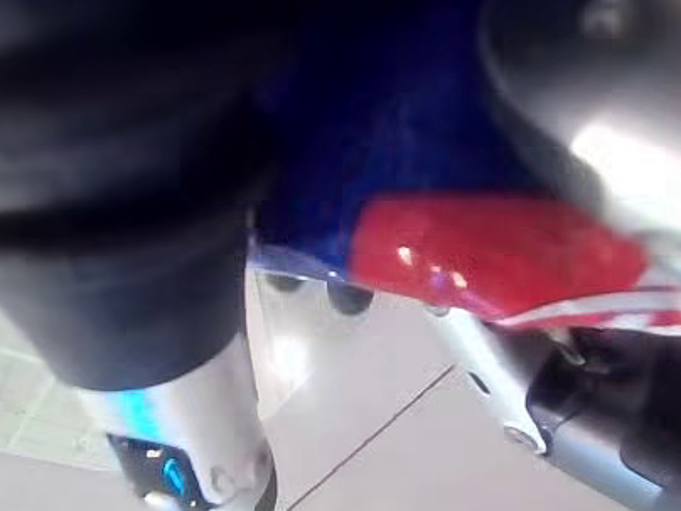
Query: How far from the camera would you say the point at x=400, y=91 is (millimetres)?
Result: Approximately 77 mm
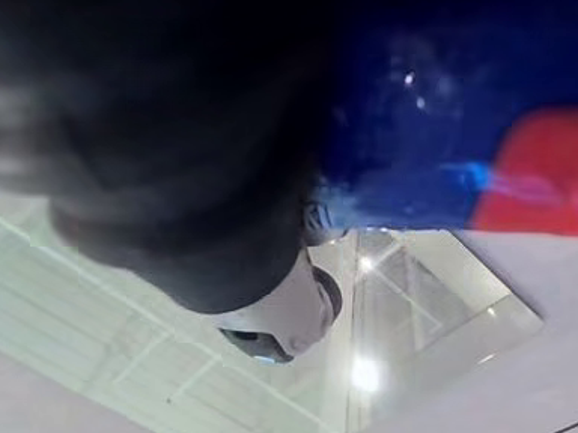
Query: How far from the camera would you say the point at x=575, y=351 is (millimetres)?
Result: Approximately 518 mm
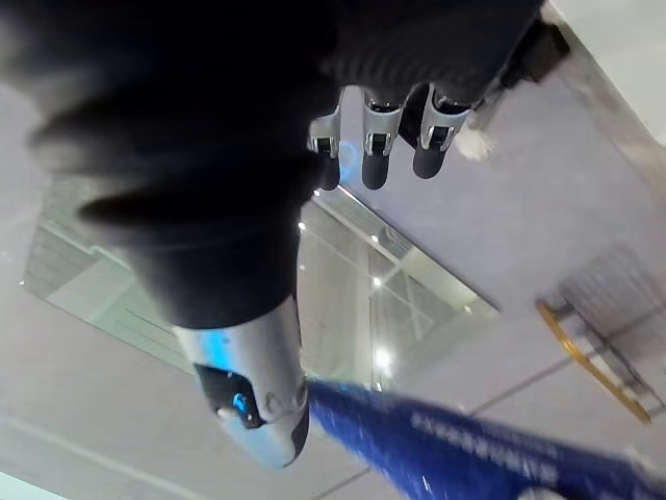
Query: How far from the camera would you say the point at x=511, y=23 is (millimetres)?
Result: Approximately 68 mm
